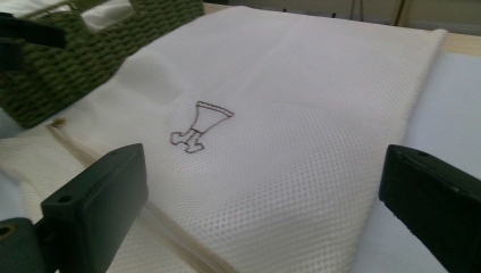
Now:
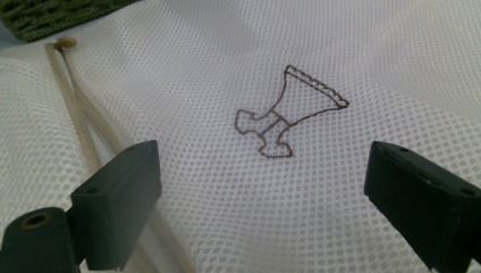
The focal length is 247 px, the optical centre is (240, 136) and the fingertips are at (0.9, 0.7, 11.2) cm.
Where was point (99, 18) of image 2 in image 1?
[76, 101]
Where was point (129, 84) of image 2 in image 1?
[105, 135]
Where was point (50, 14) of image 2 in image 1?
[44, 106]
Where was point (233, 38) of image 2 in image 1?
[164, 93]
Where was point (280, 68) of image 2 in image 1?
[194, 104]
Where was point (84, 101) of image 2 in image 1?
[78, 151]
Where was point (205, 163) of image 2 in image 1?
[155, 165]
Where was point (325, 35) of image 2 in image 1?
[218, 80]
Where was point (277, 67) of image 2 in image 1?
[191, 104]
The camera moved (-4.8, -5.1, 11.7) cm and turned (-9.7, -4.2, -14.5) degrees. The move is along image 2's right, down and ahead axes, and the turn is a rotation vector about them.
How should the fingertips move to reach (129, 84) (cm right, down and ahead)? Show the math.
Match in image 1: (105, 135)
Lens distortion: small
Without the rotation = (105, 135) rotated by (9.7, 4.2, 14.5) degrees = (134, 62)
Shift in y = 62 − 84 = -22 px
Pixels from centre = 62 − 136 = -74 px
Depth = (focal length × move down − pixels from centre × move ahead) ÷ shift = (247 × (-5.1) − (-74) × 11.7) ÷ (-22) = (-1259.7 − (-865.8)) ÷ (-22) = -393.9 ÷ (-22) = 17.9 cm
Right of the camera = (x − centre x) × depth ÷ focal length = (129 − 240) × 17.9 ÷ 247 = -8.0 cm
Down from the camera = (y − centre y) × depth ÷ focal length = (84 − 136) × 17.9 ÷ 247 = -3.8 cm
Offset = (right, down, depth) − fingertips = (-8.0, -3.8, 17.9) − (0.9, 0.7, 11.2) = (-8.9, -4.5, 6.7) cm
Would closing now pinch that exact spot? no
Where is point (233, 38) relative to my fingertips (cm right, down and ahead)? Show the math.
Match in image 1: (164, 93)
Lens distortion: small
Without the rotation = (164, 93) rotated by (9.7, 4.2, 14.5) degrees = (199, 33)
Shift in x = 199 − 233 = -34 px
Pixels from centre = 199 − 240 = -41 px
Depth = (focal length × move right − pixels from centre × move ahead) ÷ shift = (247 × (-4.8) − (-41) × 11.7) ÷ (-34) = (-1185.6 − (-479.7)) ÷ (-34) = -705.9 ÷ (-34) = 20.8 cm
Right of the camera = (x − centre x) × depth ÷ focal length = (233 − 240) × 20.8 ÷ 247 = -0.6 cm
Down from the camera = (y − centre y) × depth ÷ focal length = (38 − 136) × 20.8 ÷ 247 = -8.3 cm
Offset = (right, down, depth) − fingertips = (-0.6, -8.3, 20.8) − (0.9, 0.7, 11.2) = (-1.5, -9.0, 9.6) cm
Would closing now pinch that exact spot? no
